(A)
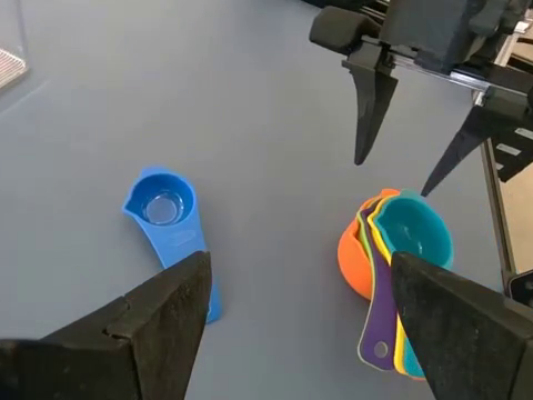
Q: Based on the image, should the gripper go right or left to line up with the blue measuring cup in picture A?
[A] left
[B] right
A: A
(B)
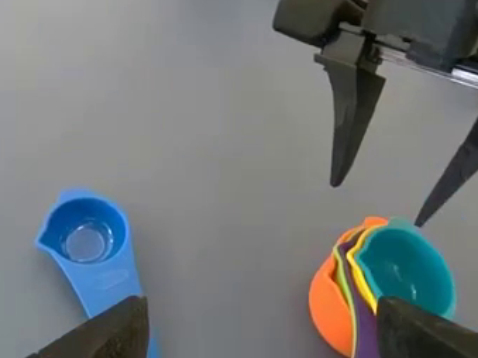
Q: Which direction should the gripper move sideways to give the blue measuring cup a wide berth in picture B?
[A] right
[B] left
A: A
